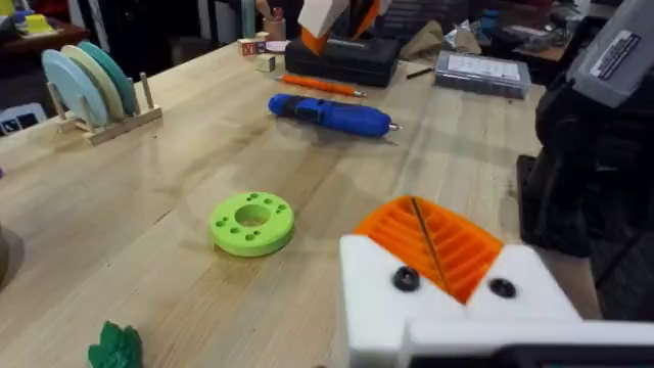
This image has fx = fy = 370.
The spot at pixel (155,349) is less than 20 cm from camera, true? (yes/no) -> no
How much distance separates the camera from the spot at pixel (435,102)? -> 73.5 cm
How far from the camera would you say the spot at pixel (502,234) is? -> 43.0 cm
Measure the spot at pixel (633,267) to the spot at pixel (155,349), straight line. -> 179.3 cm
